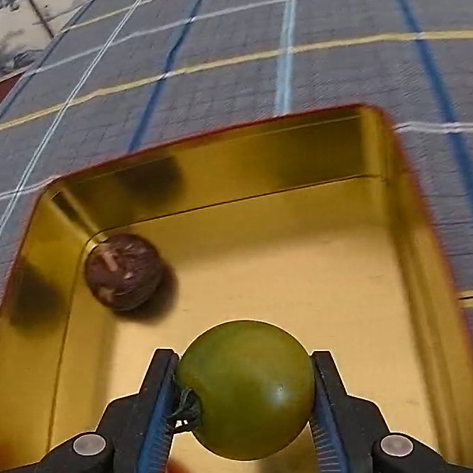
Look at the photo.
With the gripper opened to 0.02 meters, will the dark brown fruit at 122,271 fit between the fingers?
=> No.
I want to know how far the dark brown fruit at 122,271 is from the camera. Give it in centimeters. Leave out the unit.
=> 19.6
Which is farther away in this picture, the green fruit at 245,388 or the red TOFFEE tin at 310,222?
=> red TOFFEE tin
